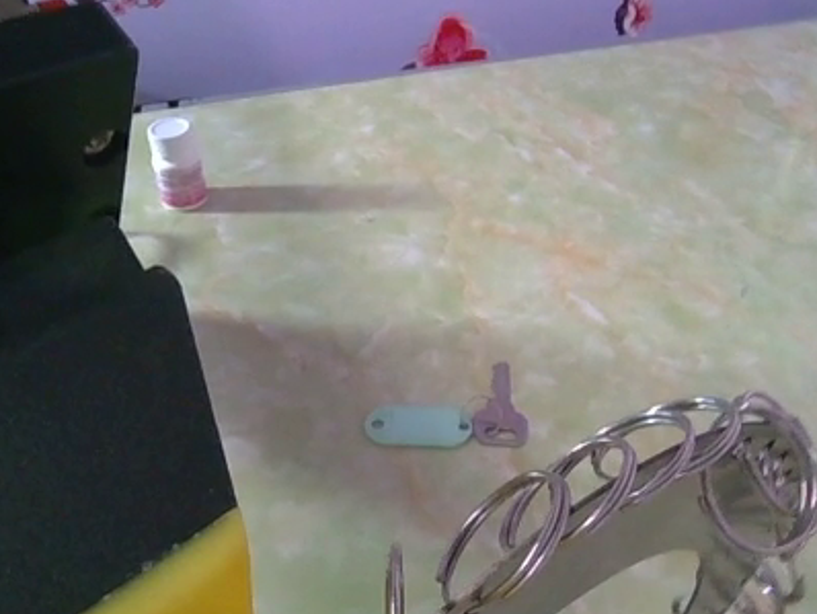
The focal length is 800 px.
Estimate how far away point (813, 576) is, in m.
0.31
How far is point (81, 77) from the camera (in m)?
0.09
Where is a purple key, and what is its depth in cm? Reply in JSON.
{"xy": [499, 411], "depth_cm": 37.2}
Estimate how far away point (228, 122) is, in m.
0.58
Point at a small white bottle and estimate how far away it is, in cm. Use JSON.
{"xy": [175, 163], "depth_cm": 48.2}
